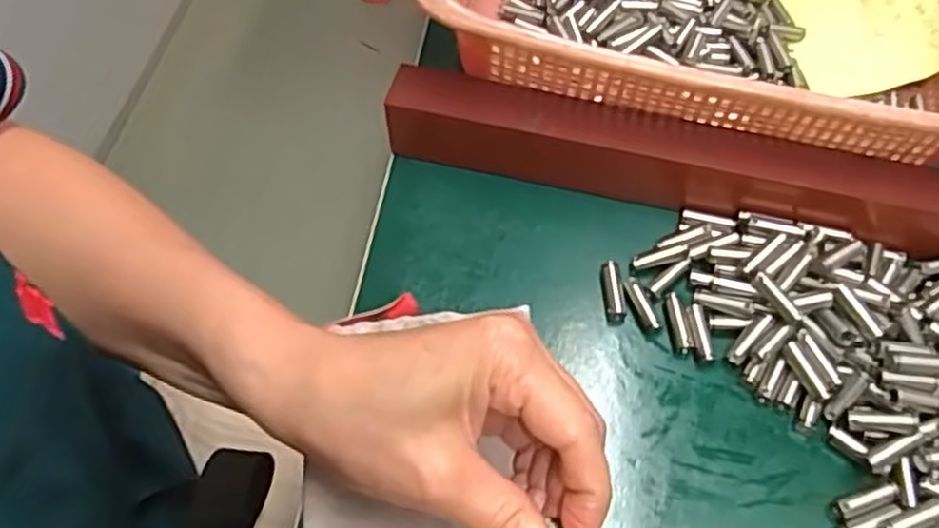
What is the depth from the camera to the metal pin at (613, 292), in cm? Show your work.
Edge pixels: (608, 260), (617, 324)
Actual span across the line of sight ≈ 2.7 cm
Span in pixels = sqrt((617 - 608)^2 + (324 - 260)^2) = 65 px
Focal length ≈ 740 px
Distance = focal length * actual span / span in pixels = 740 * 2.7 / 65 = 30.7 cm
